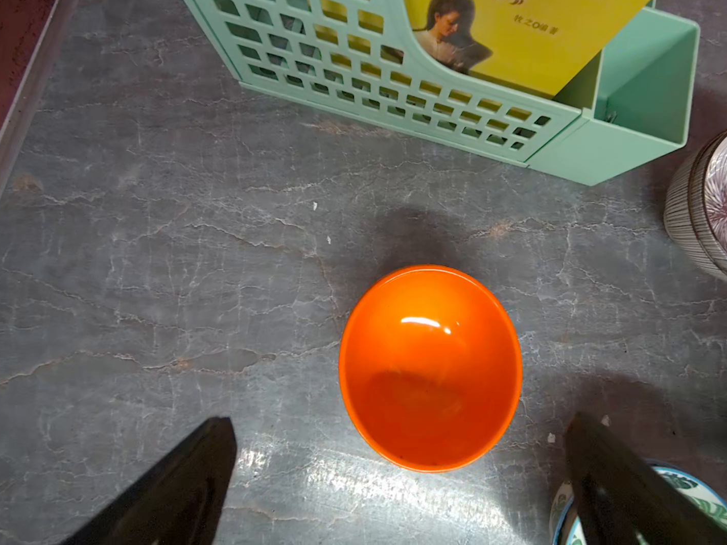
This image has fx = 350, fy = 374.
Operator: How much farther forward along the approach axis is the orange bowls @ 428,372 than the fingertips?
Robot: About 11.8 cm.
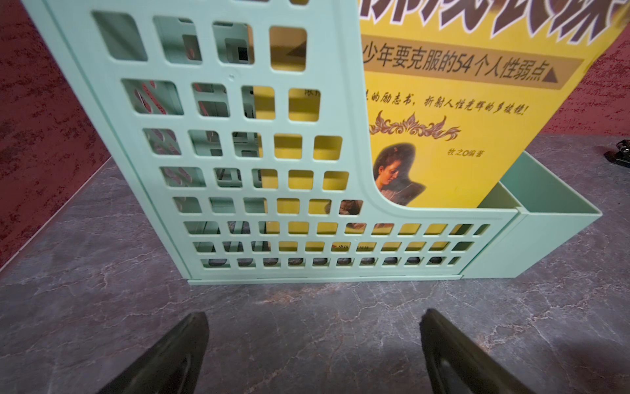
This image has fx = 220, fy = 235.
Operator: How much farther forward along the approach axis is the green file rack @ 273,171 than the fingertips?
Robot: About 5.7 cm.
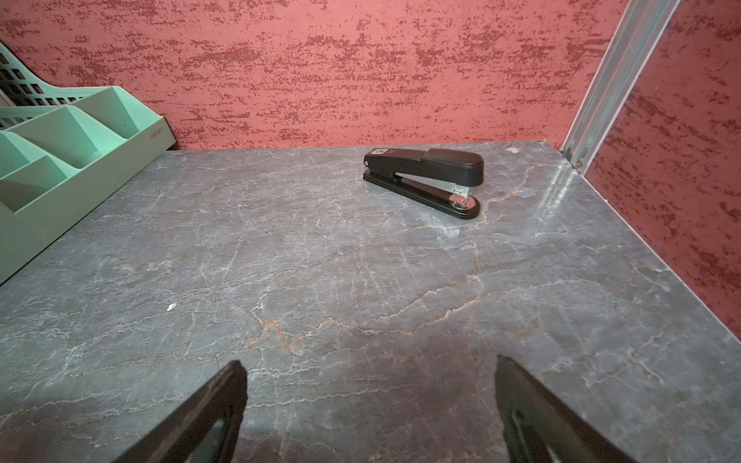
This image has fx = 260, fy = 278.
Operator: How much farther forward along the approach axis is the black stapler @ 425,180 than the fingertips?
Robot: About 24.6 cm.
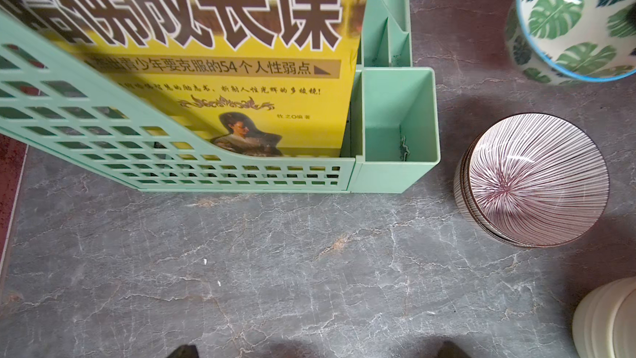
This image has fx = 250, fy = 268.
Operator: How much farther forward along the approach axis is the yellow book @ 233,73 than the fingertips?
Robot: About 9.3 cm.
